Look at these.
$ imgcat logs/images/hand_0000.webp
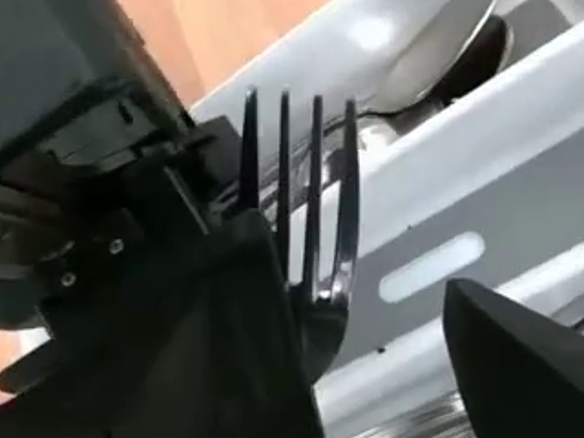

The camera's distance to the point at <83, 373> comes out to 6.9 centimetres.
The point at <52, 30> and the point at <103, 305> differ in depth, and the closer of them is the point at <52, 30>.
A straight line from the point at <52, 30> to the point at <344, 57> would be 17.7 centimetres long.
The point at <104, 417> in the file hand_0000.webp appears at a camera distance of 6.3 centimetres.
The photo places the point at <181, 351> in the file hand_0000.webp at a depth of 9.3 centimetres.
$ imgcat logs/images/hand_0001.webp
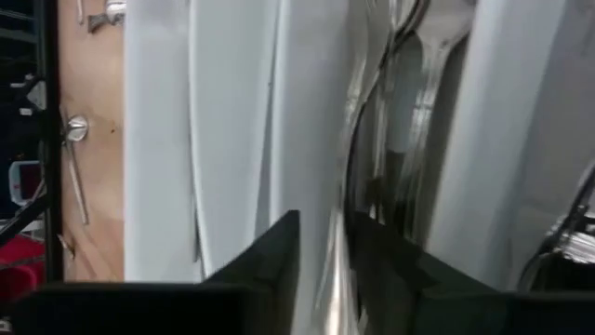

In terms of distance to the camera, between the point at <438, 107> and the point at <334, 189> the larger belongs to the point at <334, 189>.
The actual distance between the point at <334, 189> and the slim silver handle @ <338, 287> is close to 4.1 centimetres.
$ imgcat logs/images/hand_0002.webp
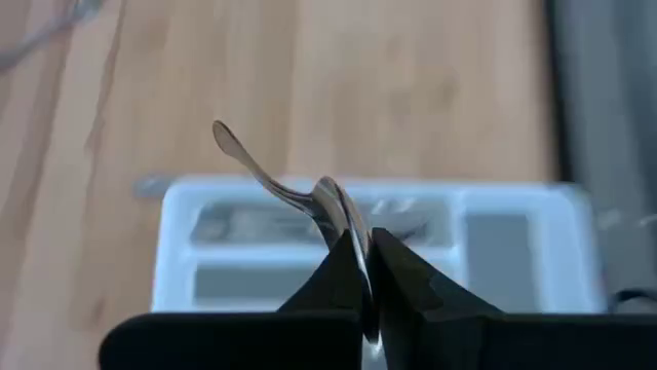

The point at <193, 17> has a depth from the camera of 37.1 centimetres.
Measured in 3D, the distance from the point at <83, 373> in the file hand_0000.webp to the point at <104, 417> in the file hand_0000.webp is 0.8 centimetres.
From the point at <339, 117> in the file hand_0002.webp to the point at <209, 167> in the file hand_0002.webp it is 14.6 centimetres.
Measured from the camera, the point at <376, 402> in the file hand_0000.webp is 19.4 centimetres away.
